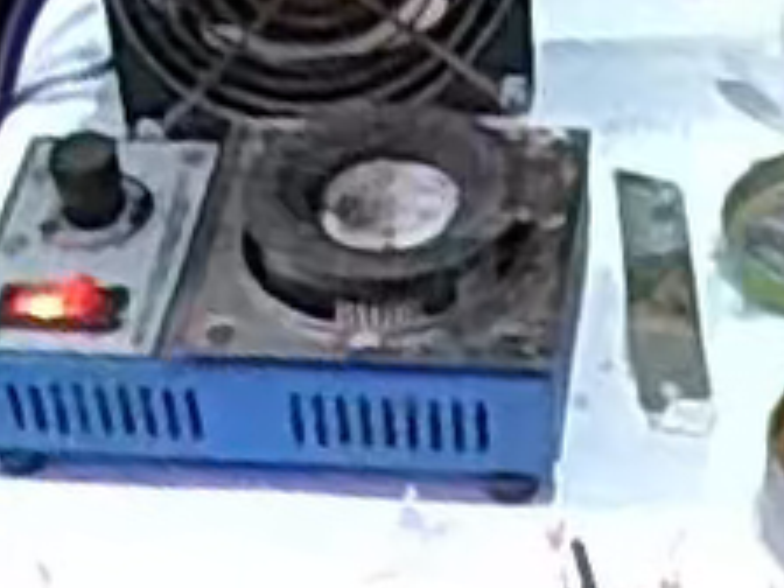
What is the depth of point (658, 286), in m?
0.623
